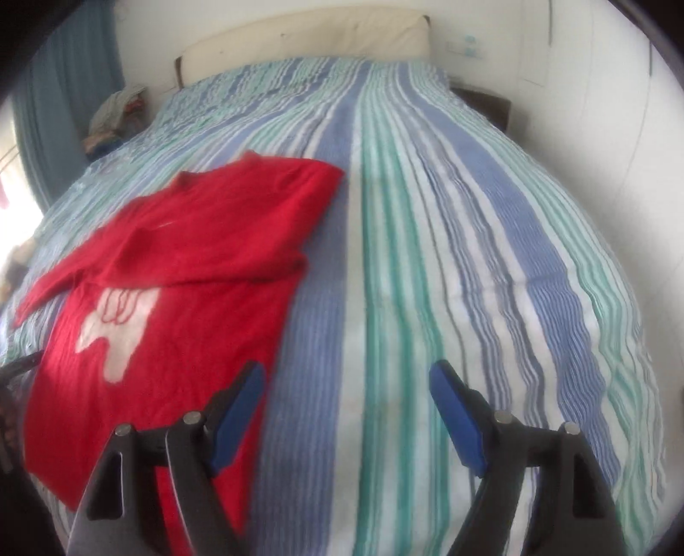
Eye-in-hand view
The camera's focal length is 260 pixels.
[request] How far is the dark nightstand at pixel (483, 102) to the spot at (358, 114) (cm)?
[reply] About 104.4 cm
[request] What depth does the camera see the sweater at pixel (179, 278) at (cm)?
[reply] About 20.5 cm
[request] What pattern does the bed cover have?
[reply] It has blue, green and white stripes.
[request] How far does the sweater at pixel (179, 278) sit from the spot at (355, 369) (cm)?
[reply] About 17.4 cm
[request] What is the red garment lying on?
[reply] The red garment is lying on the bed.
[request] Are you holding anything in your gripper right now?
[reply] No, my gripper is open with nothing between its fingers.
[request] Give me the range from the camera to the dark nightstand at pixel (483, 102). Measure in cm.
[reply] About 95.3 cm
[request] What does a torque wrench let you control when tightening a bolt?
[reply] How much torque is applied
